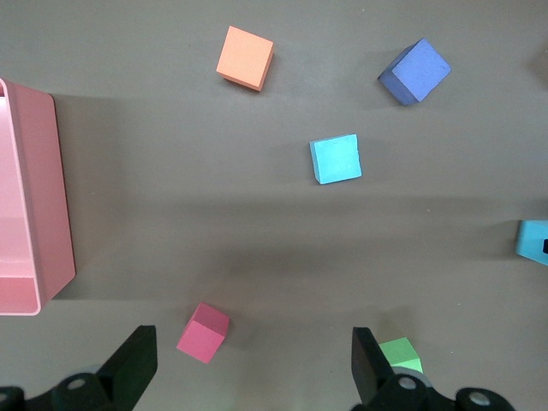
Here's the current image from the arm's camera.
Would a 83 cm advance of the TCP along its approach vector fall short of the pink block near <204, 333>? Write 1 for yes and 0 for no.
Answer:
0
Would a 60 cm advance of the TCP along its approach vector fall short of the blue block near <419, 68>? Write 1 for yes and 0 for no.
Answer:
0
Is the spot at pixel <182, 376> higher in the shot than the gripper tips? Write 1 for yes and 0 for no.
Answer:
0.
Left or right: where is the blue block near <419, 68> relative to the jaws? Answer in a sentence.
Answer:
To reach the blue block near <419, 68>, the hand has to go right.
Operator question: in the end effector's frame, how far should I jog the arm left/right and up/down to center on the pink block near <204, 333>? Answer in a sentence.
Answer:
The alignment correction needed for the pink block near <204, 333> in the end effector's frame is 0.106 m to the left and 0.167 m down.
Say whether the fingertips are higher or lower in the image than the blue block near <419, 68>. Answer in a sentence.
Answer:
In the image, the fingertips appear lower than the blue block near <419, 68>.
